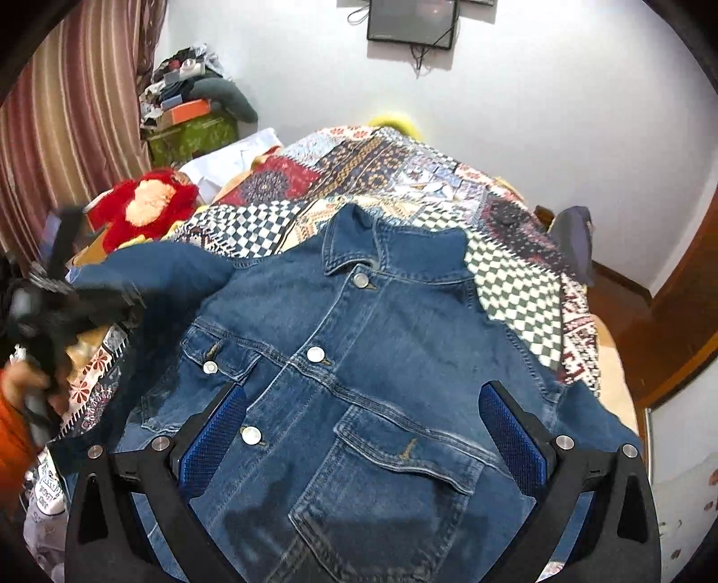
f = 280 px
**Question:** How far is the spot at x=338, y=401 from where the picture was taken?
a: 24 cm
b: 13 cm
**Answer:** a

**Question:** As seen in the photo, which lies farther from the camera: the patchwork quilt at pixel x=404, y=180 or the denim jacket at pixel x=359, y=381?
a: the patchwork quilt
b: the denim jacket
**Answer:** a

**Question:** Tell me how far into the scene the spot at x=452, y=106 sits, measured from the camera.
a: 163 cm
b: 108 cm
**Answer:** b

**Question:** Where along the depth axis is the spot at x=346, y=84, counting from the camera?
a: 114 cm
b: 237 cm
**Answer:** a

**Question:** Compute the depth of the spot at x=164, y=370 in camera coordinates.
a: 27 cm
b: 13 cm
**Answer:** a

